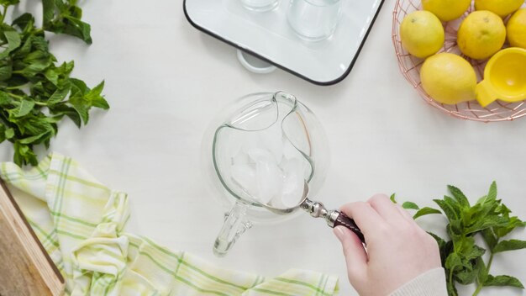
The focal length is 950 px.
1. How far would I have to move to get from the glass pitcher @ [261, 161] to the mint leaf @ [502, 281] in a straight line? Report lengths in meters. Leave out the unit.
0.37
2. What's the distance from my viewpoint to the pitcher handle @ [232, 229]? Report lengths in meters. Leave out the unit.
1.15
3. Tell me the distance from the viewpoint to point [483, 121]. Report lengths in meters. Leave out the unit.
1.23
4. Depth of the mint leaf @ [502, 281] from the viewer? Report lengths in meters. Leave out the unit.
1.23
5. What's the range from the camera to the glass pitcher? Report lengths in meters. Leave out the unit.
1.11
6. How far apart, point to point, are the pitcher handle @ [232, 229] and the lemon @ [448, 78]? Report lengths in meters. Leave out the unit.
0.32
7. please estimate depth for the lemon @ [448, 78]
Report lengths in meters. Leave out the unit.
1.16
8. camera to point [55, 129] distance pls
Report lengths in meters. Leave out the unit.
1.23
